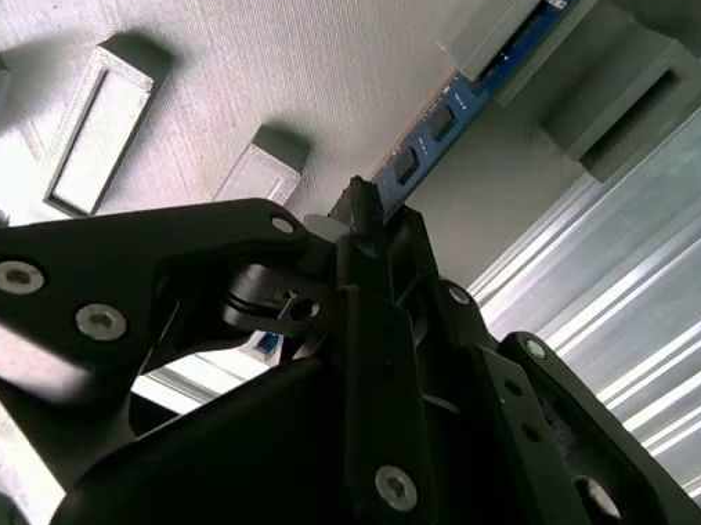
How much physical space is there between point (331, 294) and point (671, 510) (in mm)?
68

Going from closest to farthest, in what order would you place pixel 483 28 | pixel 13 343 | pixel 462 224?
pixel 13 343
pixel 483 28
pixel 462 224

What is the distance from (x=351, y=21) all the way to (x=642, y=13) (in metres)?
0.077

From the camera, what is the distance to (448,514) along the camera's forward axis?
74 mm

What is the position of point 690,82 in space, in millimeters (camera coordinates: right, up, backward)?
(81, 43, -131)

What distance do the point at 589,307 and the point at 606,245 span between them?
0.088ft

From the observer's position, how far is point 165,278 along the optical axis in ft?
0.288

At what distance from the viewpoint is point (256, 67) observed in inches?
6.02

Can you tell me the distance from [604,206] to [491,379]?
114 millimetres

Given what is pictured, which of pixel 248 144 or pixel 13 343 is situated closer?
pixel 13 343

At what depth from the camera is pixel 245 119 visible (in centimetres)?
16.1

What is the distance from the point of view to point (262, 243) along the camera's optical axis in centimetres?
10.7

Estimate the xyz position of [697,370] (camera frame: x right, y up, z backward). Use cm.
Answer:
(14.1, -4.4, -22.3)

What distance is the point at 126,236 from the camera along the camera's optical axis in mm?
90

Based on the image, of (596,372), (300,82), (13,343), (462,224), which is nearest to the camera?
(13,343)

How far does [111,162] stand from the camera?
0.523ft

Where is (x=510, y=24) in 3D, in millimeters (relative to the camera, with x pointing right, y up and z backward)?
(37, 55, -125)

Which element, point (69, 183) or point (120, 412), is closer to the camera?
point (120, 412)

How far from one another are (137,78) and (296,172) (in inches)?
1.93

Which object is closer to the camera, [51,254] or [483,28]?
[51,254]

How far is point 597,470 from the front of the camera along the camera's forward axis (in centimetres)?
9.9

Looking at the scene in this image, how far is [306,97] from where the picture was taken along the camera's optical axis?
15.8 cm
